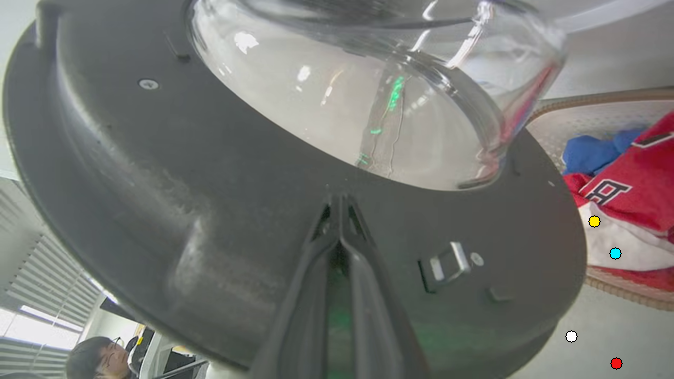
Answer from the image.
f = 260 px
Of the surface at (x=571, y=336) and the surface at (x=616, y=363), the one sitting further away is the surface at (x=571, y=336).
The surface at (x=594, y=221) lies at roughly 34.4 centimeters from the camera.
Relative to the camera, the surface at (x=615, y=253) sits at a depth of 33.0 centimeters.
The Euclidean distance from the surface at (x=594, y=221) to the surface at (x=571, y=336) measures 22.5 centimeters.
